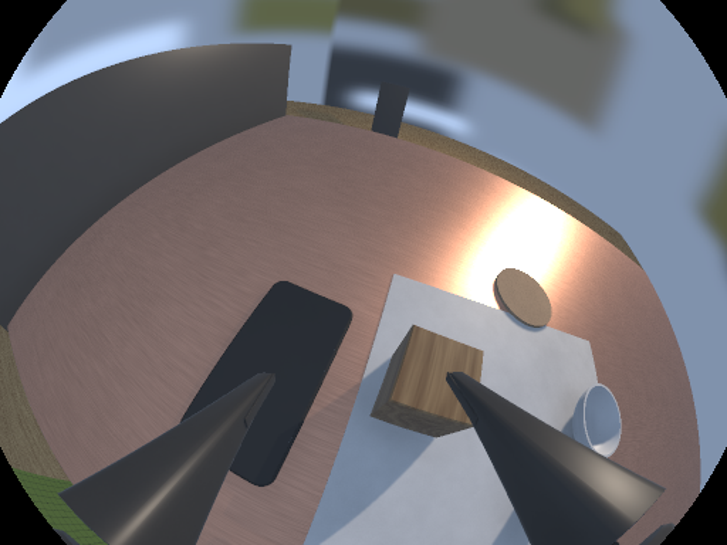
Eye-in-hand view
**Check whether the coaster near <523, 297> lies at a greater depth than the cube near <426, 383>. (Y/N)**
Y

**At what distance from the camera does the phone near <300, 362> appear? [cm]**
17.1 cm

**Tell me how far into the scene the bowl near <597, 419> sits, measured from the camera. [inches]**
6.1 in

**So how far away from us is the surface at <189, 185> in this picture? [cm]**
31.5 cm

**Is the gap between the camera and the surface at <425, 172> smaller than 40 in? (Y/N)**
Y

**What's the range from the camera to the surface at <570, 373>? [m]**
0.201 m

